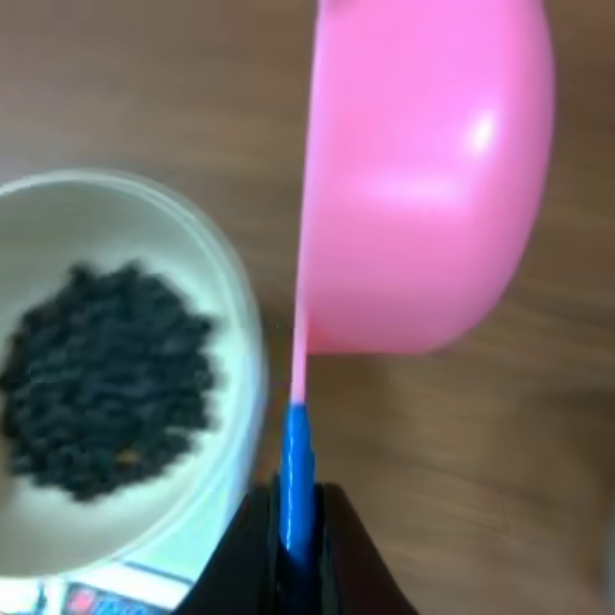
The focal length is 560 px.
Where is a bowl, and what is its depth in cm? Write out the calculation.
Pixel: (5, 528)
Edge pixels: (54, 173), (54, 573)
Apparent size = 573 - 173 = 400 px
Physical size: about 16.4 cm
Distance from the camera = focal length * physical size / apparent size = 560 * 16.4 / 400 = 23.0 cm
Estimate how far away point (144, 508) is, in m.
0.246
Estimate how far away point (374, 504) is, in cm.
29.2
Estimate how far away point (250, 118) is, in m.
0.363
